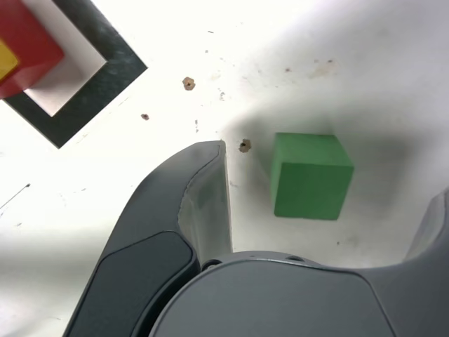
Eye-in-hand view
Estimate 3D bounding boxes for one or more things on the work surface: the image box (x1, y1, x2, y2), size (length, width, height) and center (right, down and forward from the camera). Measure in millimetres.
green cube: [271, 133, 354, 220], [41, 40, 41], [51, 2, 176] mm

